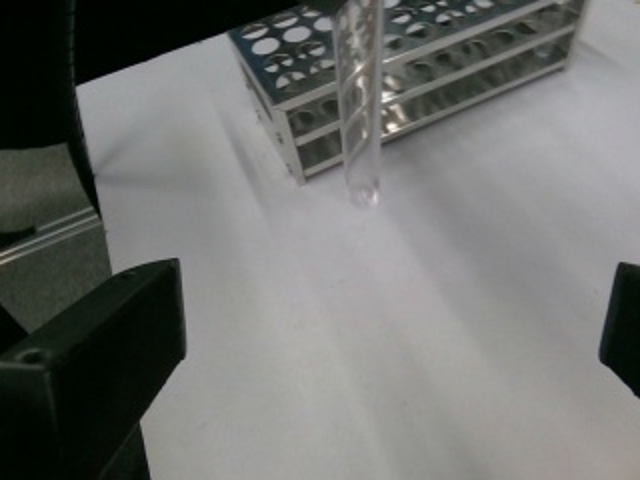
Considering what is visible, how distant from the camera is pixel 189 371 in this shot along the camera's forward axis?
25.3 cm

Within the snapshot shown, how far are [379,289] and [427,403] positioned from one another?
0.232 ft

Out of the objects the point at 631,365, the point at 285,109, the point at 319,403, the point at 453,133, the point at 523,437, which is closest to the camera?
the point at 631,365

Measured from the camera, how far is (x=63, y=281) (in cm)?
116.3

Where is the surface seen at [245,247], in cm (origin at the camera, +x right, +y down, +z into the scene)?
(-5.0, 0.5, 29.7)

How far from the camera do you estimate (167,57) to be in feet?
1.461

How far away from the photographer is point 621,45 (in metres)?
0.350

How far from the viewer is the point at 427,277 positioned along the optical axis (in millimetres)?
259

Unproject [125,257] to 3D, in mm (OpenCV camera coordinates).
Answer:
(-134, 12, 309)

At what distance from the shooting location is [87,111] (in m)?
0.415

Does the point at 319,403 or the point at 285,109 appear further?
the point at 285,109

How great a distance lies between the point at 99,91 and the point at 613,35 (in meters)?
0.472

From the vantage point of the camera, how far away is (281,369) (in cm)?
24.4

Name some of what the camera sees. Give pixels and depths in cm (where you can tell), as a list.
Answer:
- clear tube [361, 99]
- shiny perforated metal rack [403, 71]: 29.6 cm

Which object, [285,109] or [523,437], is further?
[285,109]

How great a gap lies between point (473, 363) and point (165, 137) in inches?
11.86

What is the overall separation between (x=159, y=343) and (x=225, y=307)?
194mm

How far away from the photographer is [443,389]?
0.725 ft
